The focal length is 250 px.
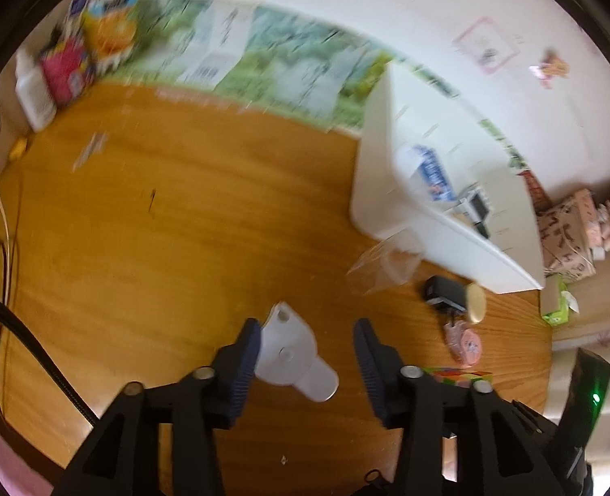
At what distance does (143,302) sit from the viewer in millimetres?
161

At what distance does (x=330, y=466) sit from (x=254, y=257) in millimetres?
204

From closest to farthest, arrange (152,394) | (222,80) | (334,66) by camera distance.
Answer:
(152,394) < (222,80) < (334,66)

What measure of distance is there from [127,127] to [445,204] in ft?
1.224

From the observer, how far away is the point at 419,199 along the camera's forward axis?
0.545 ft

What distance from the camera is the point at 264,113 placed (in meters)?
0.258

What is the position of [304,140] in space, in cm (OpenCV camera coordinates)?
(-0.1, -12.0, 26.2)

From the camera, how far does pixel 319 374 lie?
17.7cm

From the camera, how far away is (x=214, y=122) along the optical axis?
0.233 m

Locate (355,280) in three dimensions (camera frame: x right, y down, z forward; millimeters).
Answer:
(45, 29, 219)

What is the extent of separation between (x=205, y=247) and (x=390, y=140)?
0.172 metres

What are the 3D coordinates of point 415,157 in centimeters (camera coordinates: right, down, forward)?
(11.7, -9.7, 23.5)

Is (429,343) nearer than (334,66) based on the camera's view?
Yes

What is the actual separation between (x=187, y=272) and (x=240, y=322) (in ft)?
0.187

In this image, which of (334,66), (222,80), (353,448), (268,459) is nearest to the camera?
(268,459)

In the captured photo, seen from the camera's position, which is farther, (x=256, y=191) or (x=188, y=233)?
(x=256, y=191)

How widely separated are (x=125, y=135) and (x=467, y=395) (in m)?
0.329

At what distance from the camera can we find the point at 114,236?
166 mm

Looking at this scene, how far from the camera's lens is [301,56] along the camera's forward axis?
0.275 m

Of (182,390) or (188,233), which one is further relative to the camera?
(188,233)

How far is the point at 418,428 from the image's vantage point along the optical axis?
0.050 m

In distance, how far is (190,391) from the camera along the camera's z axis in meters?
0.065

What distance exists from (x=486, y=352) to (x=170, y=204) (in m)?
0.424
